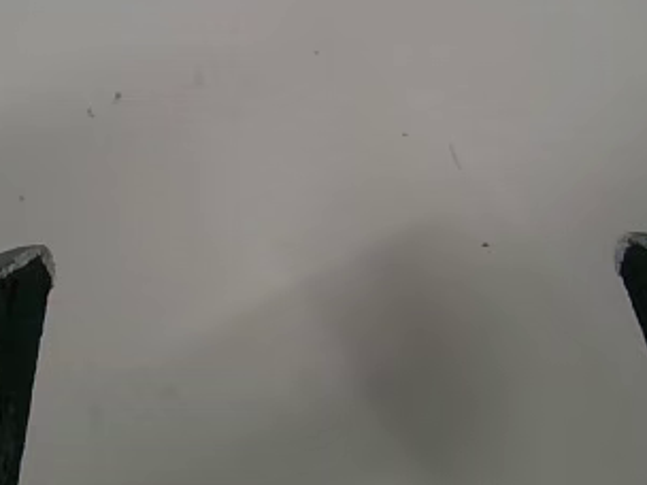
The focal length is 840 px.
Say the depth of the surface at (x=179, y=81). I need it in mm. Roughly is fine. 163
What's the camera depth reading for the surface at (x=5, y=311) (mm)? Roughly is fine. 85
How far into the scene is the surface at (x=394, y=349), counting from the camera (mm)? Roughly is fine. 138
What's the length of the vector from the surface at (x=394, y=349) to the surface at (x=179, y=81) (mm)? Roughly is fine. 68
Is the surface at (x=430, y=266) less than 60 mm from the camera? No
